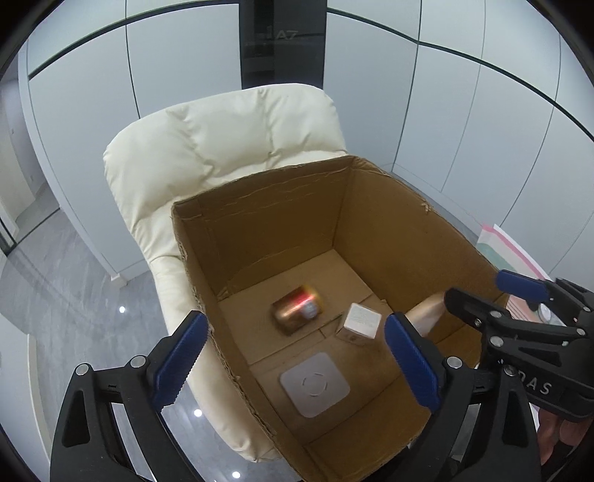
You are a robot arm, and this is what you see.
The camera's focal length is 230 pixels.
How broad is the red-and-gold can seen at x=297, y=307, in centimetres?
5 cm.

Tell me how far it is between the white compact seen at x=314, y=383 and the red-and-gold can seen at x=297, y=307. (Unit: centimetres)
12 cm.

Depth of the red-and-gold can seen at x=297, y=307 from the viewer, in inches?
13 in.

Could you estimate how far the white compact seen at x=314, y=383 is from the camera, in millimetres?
275 mm.

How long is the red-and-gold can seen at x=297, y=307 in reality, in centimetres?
8 cm.

